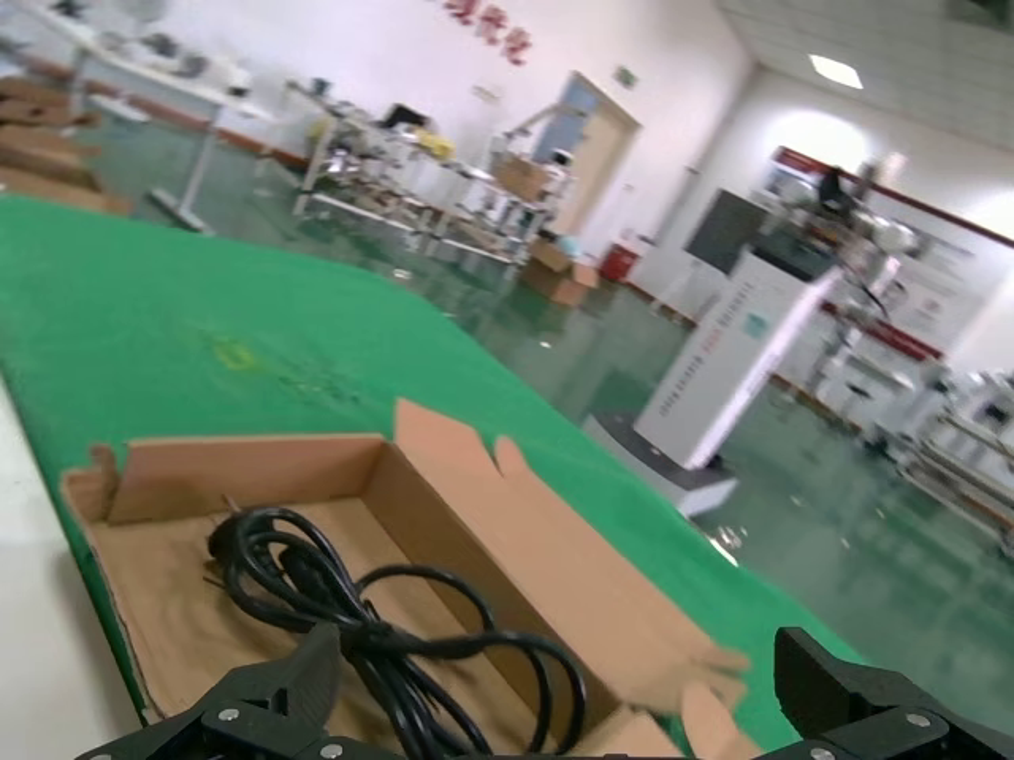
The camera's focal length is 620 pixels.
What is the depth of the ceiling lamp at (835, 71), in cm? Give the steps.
True span ~ 46.7 cm
Opposite edges: (811, 63), (859, 79)
Apparent span = sqrt((859 - 811)**2 + (79 - 63)**2) = 51 px
Depth = focal length * true span / apparent span = 620 * 46.7 / 51 = 567.7 cm
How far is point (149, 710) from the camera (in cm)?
22.4
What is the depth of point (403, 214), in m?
4.847
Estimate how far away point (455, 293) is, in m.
4.252
